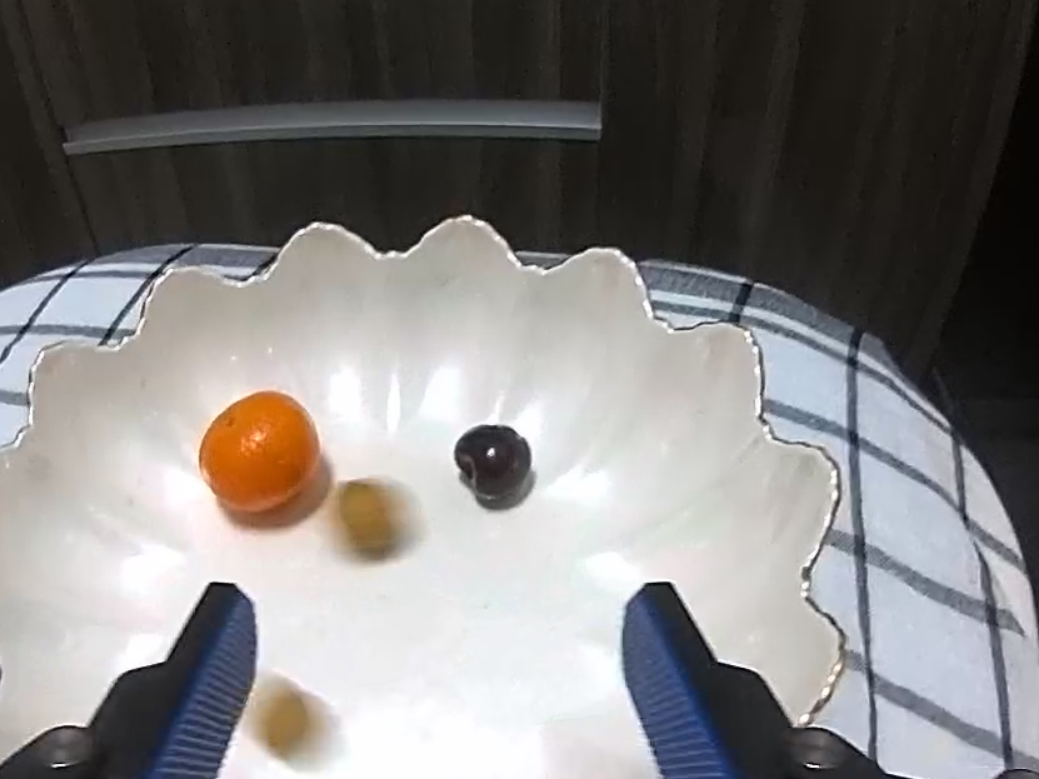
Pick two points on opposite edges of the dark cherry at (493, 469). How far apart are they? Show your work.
Real size ≈ 3.0 cm
Edge pixels: (493, 425), (493, 508)
Size in the image = 508 - 425 = 83 px
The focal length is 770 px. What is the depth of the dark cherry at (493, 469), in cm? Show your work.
Depth = focal length * real size / size in the image = 770 * 3.0 / 83 = 27.8 cm
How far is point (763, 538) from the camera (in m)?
0.211
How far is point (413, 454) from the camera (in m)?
0.302
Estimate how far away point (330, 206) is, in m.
0.777
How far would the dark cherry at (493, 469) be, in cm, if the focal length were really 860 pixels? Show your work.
Depth = focal length * real size / size in the image = 860 * 3.0 / 83 = 31.1 cm
